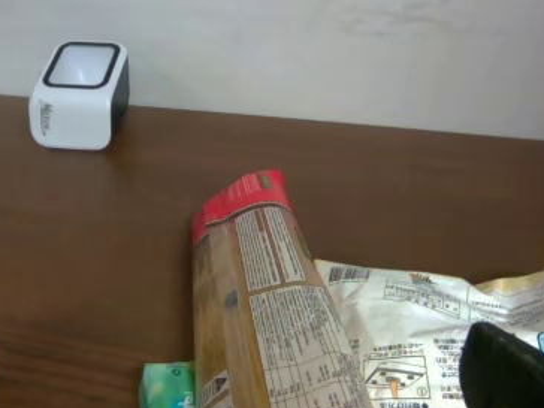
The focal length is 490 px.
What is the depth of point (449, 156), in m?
0.561
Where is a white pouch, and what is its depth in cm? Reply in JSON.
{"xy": [426, 314], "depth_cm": 26.5}
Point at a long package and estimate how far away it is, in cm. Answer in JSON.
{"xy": [269, 305], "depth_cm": 25.5}
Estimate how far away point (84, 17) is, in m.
0.617
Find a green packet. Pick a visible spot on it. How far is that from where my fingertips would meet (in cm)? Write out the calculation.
Where the fingertips would meet: at (220, 346), depth: about 9.5 cm
Green packet: at (169, 399), depth: about 24.7 cm
Forward = object depth - fingertip depth = 24.7 - 9.5 = 15.2 cm
Right of the fingertips: about -2.6 cm
Down from the fingertips: about 8.4 cm
Distance = sqrt(forward^2 + right^2 + down^2) = sqrt(15.2^2 + (-2.6)^2 + 8.4^2) = 17.6 cm
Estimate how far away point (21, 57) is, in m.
0.655
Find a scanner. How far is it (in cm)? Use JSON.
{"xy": [79, 96], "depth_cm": 51.8}
